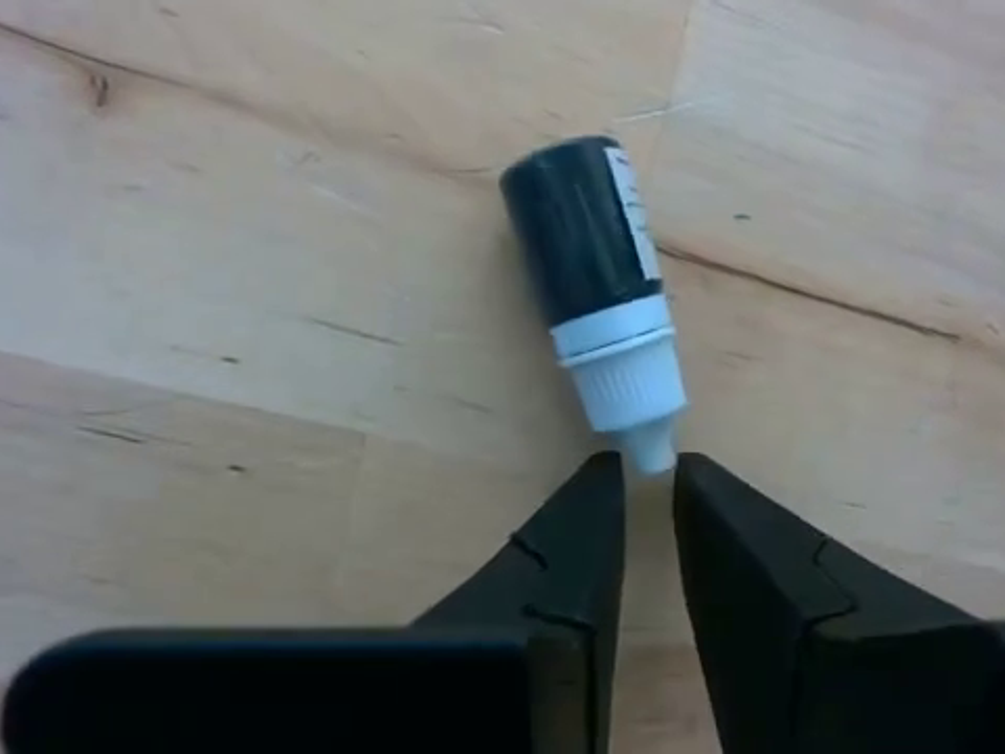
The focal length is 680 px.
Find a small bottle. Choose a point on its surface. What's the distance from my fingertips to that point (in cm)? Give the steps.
Where the fingertips would meet: at (661, 488), depth ~ 10.9 cm
Small bottle: at (568, 187), depth ~ 8.5 cm
Forward = object depth - fingertip depth = 8.5 - 10.9 = -2.4 cm
Right of the fingertips ~ -1.4 cm
Down from the fingertips ~ -4.1 cm
Distance = sqrt(forward**2 + right**2 + down**2) = sqrt((-2.4)**2 + (-1.4)**2 + (-4.1)**2) = 5.0 cm
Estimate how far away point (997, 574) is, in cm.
11.6
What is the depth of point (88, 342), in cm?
9.0
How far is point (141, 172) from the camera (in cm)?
9.1
